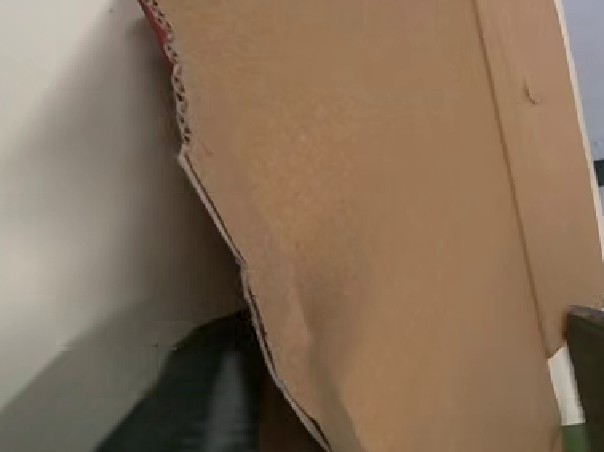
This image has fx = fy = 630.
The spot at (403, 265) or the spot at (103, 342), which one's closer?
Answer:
the spot at (103, 342)
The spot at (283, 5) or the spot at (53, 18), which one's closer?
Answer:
the spot at (53, 18)
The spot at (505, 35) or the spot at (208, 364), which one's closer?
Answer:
the spot at (208, 364)
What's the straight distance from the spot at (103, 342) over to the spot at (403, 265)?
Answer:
roughly 3.5 inches
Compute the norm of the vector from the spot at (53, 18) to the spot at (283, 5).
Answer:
roughly 1.9 inches
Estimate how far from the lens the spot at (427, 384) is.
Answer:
roughly 6.3 inches
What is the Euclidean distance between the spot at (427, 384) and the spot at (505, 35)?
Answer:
roughly 7.6 inches
